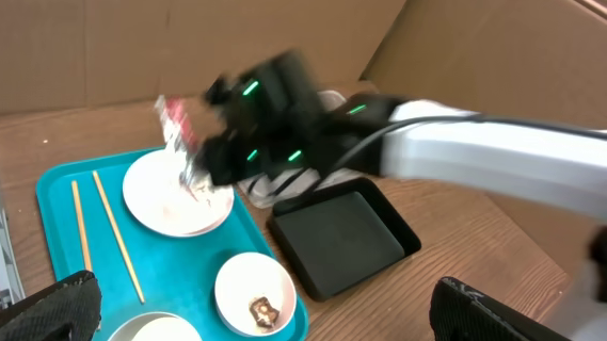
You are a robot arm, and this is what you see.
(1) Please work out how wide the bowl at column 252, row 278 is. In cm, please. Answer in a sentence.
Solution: It measures about 12.1 cm.
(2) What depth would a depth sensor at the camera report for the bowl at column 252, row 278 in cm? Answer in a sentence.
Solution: I'd estimate 52.8 cm.
